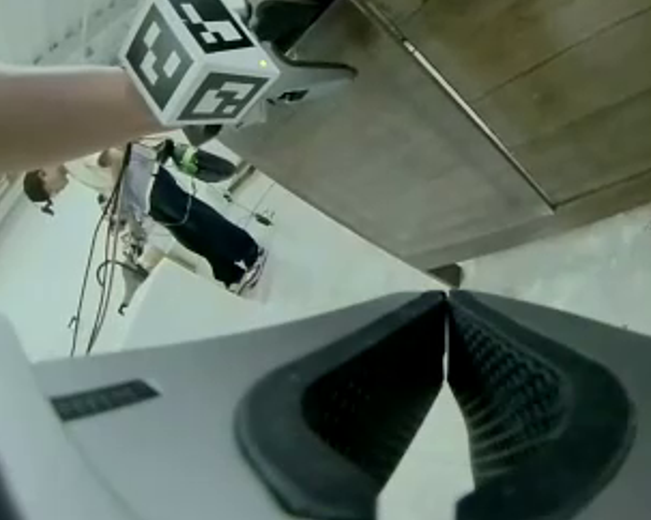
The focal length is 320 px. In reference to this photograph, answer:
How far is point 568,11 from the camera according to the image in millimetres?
179

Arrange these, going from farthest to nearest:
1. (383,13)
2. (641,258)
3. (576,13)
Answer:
(641,258) → (383,13) → (576,13)

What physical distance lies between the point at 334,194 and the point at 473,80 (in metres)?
0.35

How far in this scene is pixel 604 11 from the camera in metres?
0.16

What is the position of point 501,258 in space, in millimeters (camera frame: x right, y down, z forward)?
(428, 19, 745)

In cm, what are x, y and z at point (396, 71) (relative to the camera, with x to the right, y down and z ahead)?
(7.1, -21.3, 32.5)

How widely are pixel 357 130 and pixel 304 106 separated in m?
0.08

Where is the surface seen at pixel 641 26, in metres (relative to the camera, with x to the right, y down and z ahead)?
(0.294, -0.208, 0.151)

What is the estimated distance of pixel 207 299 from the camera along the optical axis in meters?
1.65

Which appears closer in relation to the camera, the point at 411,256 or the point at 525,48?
the point at 525,48

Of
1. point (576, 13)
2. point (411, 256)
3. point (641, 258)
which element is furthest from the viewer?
point (411, 256)

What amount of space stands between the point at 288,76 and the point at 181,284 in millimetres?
1506

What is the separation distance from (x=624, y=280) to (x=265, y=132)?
70.8 cm

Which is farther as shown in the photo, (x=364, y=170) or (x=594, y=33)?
(x=364, y=170)

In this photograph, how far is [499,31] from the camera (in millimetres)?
230

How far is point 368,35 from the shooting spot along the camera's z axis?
0.29 m

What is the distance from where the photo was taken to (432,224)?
59.7cm

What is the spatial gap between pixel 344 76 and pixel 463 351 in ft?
1.00

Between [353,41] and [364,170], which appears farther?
[364,170]

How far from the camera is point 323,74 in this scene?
28.5cm

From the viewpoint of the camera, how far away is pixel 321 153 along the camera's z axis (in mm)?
511

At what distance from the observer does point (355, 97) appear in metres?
0.38

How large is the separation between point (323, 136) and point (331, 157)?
0.05 metres
